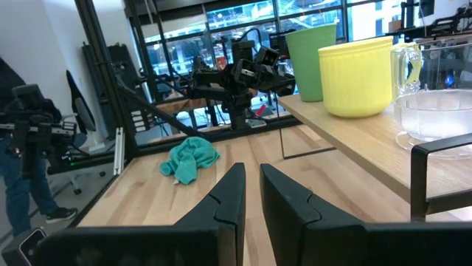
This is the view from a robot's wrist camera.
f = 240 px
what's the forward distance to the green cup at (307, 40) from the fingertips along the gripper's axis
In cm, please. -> 32.4
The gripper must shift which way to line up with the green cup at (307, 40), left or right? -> right
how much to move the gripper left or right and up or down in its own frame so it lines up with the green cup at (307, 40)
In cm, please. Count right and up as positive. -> [10.6, 6.1]
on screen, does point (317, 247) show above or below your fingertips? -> below
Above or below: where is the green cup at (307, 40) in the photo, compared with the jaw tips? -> above
